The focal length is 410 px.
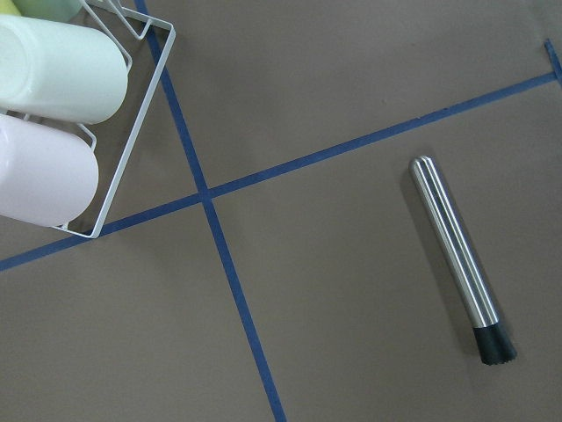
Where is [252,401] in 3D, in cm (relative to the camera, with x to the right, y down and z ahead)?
(-2.7, 17.7, 38.6)

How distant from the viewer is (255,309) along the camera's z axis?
396 millimetres

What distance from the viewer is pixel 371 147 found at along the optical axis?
1.382 ft

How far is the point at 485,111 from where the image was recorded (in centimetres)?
43.2

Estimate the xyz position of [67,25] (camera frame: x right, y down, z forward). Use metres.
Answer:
(-0.154, -0.135, 0.292)

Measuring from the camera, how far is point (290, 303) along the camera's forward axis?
0.398 metres

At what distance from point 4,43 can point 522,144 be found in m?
0.461

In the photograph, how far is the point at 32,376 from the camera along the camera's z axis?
1.243 ft

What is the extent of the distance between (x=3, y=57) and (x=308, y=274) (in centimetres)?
29.5

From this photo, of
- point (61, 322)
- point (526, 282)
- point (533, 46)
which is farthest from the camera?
point (533, 46)

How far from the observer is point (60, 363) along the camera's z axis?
38.1 cm

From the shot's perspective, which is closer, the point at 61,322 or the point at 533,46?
the point at 61,322

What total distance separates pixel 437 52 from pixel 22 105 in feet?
1.283

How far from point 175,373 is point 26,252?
0.184m

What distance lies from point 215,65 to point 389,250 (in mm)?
260

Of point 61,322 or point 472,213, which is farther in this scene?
point 472,213

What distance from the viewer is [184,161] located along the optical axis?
1.345 ft

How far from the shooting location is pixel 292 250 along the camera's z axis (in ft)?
1.328

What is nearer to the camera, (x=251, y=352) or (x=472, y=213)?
(x=251, y=352)

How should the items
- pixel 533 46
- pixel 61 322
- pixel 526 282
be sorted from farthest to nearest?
pixel 533 46, pixel 526 282, pixel 61 322

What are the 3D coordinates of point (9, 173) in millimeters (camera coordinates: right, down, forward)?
(-162, -24, 242)

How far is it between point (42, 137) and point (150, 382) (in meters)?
0.241

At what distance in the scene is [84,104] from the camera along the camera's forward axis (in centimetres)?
29.6
